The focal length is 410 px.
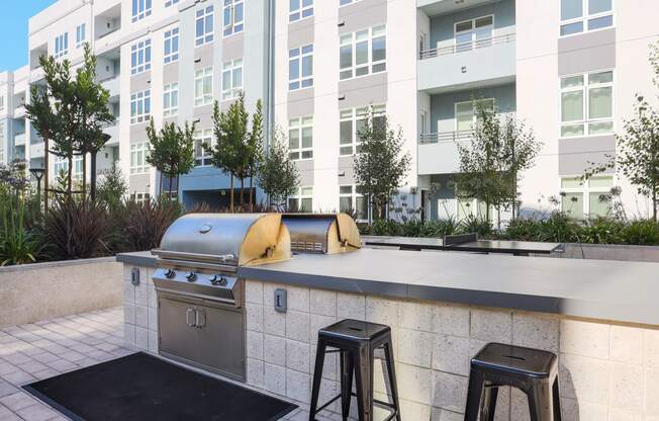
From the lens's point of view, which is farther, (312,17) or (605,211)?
(312,17)

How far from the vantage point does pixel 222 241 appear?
3.76m

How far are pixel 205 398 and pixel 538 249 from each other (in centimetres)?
469

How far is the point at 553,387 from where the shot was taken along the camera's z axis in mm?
2156

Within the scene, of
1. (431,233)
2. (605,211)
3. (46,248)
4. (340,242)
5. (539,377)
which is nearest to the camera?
(539,377)

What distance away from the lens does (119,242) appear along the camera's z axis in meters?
7.93

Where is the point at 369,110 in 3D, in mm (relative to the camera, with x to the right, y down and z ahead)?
(1684, -4200, 17391)

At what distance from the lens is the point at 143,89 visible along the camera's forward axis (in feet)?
91.4

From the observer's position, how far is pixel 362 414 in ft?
8.03

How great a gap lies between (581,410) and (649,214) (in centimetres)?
1325

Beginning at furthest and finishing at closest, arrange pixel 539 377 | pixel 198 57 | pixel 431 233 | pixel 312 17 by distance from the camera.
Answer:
pixel 198 57 > pixel 312 17 > pixel 431 233 > pixel 539 377

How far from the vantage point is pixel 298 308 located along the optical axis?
334 centimetres

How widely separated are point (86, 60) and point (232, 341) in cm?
1037

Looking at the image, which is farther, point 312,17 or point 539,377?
point 312,17

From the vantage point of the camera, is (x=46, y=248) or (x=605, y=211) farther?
(x=605, y=211)

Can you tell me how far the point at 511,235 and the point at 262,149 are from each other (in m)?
12.5

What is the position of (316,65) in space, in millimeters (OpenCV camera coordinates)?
(-606, -6960, 19781)

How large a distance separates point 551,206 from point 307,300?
528 inches

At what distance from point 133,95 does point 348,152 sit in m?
18.1

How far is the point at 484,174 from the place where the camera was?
11.4 meters

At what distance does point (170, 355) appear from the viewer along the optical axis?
431 cm

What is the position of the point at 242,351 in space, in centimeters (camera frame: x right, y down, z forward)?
(-78, 126, 370)

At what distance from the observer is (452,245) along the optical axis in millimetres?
6340
